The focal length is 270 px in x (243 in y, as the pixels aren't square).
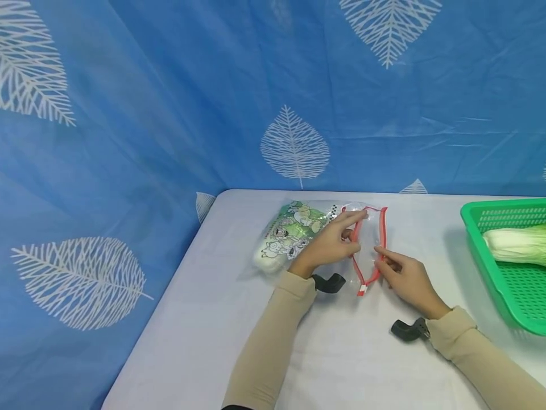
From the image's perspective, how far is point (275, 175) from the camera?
725 millimetres

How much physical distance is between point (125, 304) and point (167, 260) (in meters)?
0.145

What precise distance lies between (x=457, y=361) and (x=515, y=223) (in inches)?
12.69

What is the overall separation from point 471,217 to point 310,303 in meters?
0.351

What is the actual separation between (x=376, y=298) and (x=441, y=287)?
129 mm

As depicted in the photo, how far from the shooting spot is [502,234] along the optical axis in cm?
45.5

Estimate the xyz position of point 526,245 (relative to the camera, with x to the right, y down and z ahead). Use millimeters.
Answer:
(462, 83, 435)

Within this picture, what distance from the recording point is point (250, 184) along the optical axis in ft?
2.508

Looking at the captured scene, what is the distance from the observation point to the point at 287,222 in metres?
0.587

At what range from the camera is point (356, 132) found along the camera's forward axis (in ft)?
1.854

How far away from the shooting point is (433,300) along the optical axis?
420 millimetres

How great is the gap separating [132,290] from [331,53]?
0.593 metres

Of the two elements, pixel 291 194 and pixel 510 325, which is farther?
pixel 291 194

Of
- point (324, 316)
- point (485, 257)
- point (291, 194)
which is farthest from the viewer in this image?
point (291, 194)

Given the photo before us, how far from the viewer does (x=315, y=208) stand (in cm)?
58.8

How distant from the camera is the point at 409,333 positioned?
42.6 centimetres

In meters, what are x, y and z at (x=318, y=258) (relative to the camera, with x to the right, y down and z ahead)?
(0.078, 0.102, 0.448)

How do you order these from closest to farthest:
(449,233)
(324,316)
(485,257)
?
(485,257), (324,316), (449,233)

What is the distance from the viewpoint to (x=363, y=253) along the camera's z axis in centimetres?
58.1

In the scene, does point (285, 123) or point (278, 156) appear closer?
point (285, 123)

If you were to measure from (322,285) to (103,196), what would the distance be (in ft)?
1.352

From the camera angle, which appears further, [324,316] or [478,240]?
[324,316]

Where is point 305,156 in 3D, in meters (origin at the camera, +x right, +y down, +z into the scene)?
(0.081, -0.132, 0.646)
